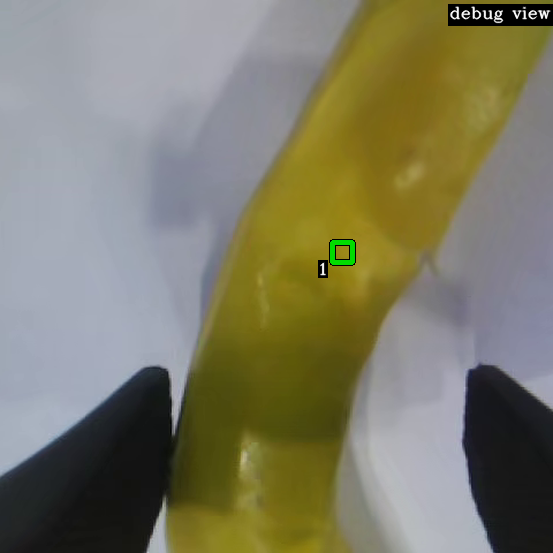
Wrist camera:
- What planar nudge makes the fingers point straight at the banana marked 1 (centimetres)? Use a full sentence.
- Getting the TCP in line with the banana marked 1 takes 0.4 centimeters right and 3.8 centimeters up.
